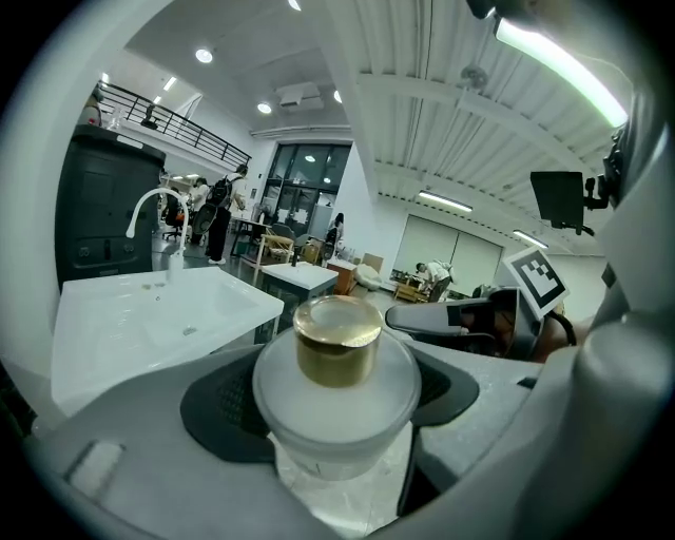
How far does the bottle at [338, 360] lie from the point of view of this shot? 0.07 meters
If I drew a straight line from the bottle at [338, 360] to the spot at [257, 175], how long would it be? 7.41 meters
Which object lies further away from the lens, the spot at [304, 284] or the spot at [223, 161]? the spot at [223, 161]
